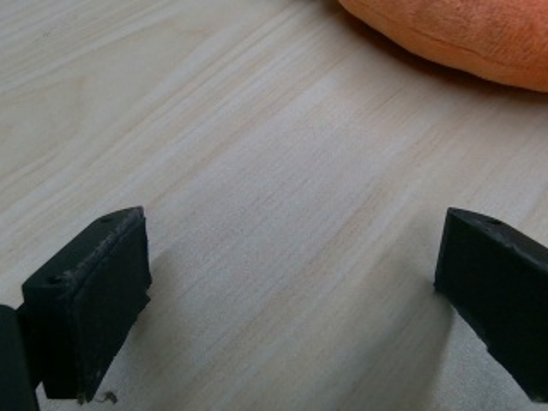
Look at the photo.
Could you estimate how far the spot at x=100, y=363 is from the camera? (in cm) 6.7 cm
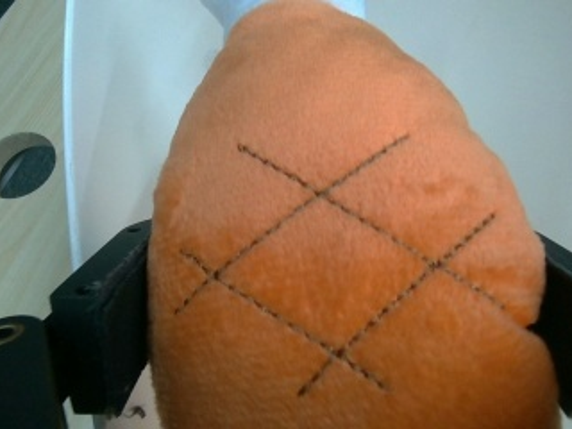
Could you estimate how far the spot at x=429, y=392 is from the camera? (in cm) 5.7 cm
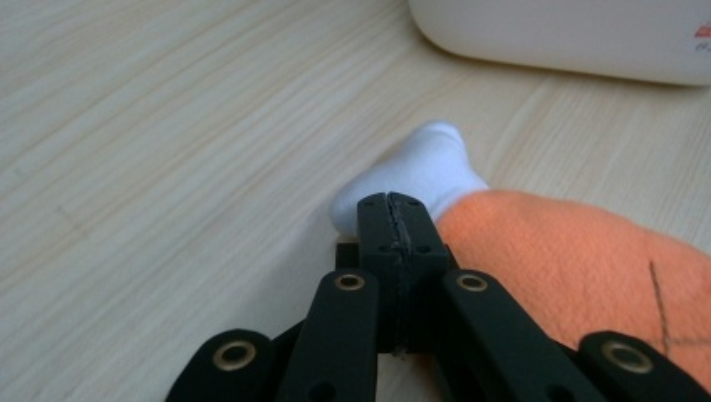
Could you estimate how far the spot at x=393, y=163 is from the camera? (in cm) 12.3 cm
